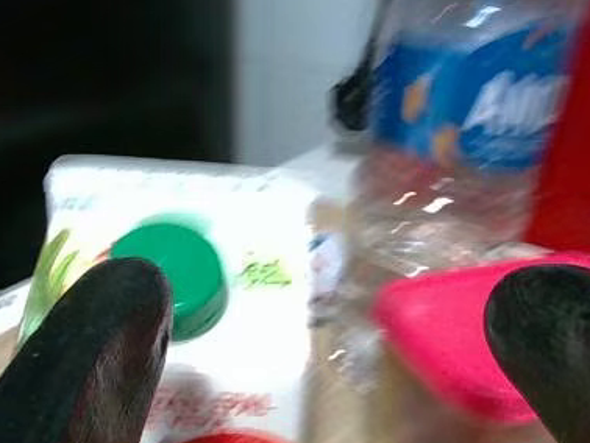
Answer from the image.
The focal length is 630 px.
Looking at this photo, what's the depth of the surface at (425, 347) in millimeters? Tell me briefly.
I'd estimate 166 mm.
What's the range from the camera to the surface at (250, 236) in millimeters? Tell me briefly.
About 152 mm from the camera.
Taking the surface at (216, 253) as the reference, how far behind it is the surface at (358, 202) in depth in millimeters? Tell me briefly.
Approximately 67 mm.
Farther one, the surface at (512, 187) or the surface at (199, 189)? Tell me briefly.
The surface at (512, 187), I'd say.
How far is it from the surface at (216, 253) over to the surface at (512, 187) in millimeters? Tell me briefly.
About 96 mm.
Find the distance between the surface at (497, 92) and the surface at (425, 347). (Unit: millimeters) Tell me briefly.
Somewhere around 73 mm.
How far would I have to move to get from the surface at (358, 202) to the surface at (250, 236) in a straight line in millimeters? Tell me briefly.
It comes to 68 mm.
